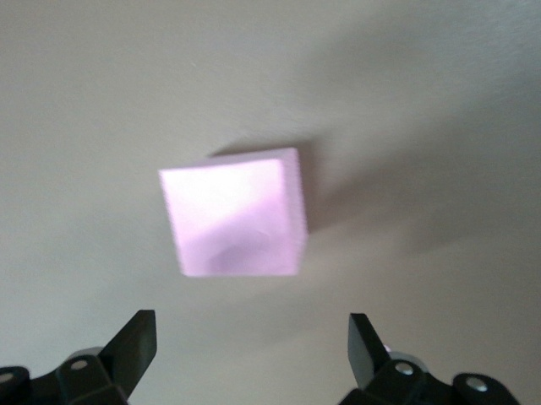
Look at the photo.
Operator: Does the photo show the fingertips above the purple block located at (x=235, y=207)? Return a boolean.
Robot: false
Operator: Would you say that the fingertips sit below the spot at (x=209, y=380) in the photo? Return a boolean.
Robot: false
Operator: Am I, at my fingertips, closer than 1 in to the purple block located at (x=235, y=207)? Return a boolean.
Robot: false
